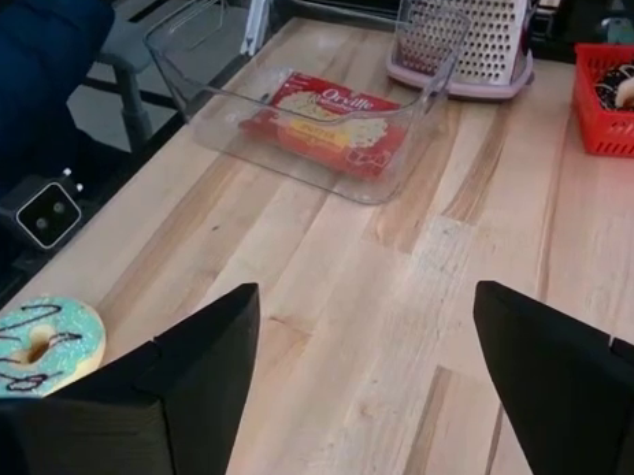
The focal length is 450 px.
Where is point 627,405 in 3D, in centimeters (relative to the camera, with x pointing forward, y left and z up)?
(5.9, -4.3, -2.3)

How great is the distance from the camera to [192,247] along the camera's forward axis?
0.376 metres

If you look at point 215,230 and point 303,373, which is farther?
point 215,230

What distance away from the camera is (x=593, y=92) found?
15.25 inches

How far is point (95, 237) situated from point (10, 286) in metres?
0.072

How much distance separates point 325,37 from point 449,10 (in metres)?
0.196

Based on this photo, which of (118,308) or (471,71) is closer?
(118,308)

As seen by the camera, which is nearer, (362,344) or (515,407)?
(515,407)

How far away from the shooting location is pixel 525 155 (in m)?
0.415

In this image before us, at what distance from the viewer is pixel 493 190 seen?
15.34 inches

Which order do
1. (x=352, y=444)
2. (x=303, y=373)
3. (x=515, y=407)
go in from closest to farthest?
(x=515, y=407) → (x=352, y=444) → (x=303, y=373)

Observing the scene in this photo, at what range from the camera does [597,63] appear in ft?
1.394

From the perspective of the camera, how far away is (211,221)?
1.283ft

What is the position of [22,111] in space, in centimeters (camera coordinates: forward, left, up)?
(39.1, 25.4, 10.9)

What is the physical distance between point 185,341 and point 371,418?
0.235 meters

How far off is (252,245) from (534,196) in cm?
24.8

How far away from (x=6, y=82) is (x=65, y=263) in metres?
0.158

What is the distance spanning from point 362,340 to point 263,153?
204 millimetres

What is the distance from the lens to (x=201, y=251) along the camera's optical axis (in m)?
0.372

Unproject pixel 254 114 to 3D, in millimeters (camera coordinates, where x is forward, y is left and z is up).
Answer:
(374, 52, 103)

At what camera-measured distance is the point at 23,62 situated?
0.384 metres

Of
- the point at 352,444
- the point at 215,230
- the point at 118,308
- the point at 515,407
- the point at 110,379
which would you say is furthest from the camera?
the point at 215,230

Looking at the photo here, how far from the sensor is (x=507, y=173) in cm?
40.1
